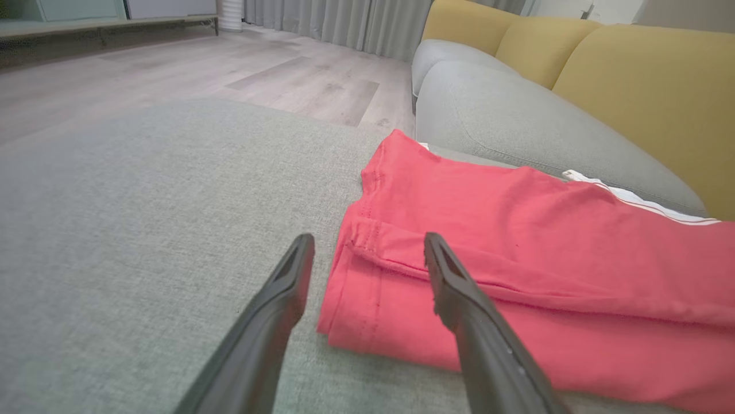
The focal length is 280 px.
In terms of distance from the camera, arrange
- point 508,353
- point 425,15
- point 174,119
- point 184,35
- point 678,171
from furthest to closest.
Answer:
point 425,15 → point 184,35 → point 678,171 → point 174,119 → point 508,353

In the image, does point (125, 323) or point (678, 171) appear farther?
point (678, 171)

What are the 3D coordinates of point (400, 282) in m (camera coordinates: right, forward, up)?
(0.017, 0.145, -0.032)

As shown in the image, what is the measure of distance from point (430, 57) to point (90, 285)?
1.800 metres

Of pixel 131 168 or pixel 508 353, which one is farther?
pixel 131 168

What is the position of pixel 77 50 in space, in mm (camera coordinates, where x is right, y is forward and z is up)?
(-1554, 1402, 907)

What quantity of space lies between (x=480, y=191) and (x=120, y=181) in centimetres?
27.6

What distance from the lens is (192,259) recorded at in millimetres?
147

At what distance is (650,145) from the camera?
74.8 cm

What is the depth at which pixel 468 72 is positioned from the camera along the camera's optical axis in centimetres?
102.1

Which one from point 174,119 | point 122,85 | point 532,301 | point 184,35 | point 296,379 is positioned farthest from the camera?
point 184,35

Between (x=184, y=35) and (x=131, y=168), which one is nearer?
(x=131, y=168)

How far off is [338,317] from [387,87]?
222.0 centimetres

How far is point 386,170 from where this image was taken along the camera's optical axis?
0.223 meters

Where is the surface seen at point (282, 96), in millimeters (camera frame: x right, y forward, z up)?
(-436, 1440, 636)

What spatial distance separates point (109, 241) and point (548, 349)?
23.1 cm

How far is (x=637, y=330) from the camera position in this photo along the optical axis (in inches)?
5.74

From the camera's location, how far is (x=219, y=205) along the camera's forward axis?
0.182 m

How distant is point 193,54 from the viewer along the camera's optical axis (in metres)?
1.717

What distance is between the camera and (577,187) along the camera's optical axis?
0.899ft

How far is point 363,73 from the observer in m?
2.251

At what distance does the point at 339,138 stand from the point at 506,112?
1.623 ft

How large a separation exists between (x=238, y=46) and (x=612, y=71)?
7.707ft
